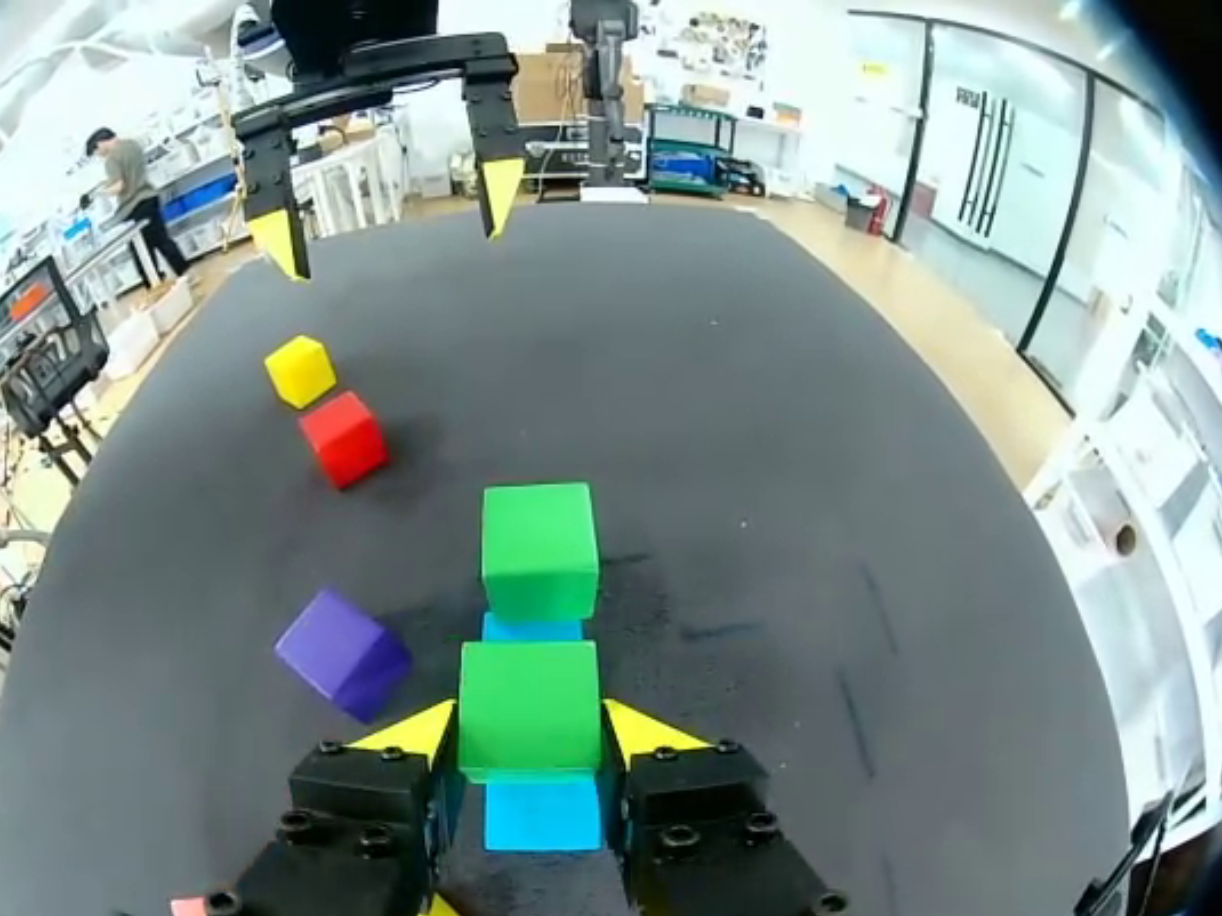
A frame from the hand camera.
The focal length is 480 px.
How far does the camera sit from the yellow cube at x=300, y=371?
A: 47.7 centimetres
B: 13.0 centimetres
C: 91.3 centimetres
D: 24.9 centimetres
D: 24.9 centimetres
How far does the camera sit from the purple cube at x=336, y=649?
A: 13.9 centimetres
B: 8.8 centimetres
A: 13.9 centimetres
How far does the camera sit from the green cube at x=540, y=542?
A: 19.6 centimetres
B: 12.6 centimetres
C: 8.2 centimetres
B: 12.6 centimetres
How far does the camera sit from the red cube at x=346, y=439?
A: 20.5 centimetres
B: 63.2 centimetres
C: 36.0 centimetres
A: 20.5 centimetres
